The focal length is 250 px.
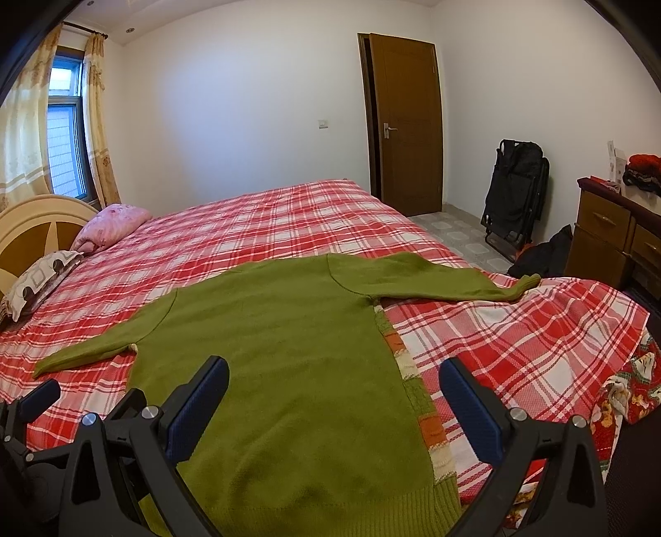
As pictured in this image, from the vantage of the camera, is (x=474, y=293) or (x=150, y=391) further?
(x=474, y=293)

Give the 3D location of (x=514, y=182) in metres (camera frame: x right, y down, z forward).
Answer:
(1.383, -0.786, 1.466)

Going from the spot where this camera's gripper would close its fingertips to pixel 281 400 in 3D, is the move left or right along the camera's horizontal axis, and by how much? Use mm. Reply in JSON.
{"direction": "left", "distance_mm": 61}

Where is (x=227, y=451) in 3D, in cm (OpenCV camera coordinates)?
(-11.5, 18.1, 21.6)

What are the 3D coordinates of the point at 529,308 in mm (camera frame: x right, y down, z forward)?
(318, 37, 322)

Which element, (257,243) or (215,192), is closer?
(257,243)

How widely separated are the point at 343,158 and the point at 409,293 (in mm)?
2293

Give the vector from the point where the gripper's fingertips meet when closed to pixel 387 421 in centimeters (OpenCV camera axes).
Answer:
(5.7, 11.1, 11.4)

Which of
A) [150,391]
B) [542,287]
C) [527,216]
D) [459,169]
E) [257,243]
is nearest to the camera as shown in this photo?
[150,391]

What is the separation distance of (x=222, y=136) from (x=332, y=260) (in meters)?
2.18

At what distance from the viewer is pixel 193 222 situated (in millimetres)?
1059

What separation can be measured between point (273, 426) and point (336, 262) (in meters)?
0.33

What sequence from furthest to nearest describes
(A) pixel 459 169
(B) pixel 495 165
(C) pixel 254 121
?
(A) pixel 459 169, (C) pixel 254 121, (B) pixel 495 165

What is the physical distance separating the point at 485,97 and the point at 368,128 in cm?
123.8

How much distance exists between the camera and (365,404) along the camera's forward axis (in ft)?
0.86

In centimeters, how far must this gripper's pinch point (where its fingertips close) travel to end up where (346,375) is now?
18.4

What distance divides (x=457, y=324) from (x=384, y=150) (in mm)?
2344

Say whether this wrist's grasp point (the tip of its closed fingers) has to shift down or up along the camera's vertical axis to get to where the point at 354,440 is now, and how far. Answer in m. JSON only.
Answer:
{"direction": "down", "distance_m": 0.125}

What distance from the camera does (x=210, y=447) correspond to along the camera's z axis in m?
0.22

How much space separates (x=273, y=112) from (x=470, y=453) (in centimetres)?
258.2

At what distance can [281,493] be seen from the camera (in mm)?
185

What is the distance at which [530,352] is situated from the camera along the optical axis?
25.7cm

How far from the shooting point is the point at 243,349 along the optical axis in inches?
13.54

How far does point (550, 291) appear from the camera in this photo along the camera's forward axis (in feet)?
1.13

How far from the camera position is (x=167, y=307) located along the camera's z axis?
0.42 metres

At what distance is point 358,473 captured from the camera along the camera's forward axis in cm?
20.1

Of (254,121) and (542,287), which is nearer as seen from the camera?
(542,287)
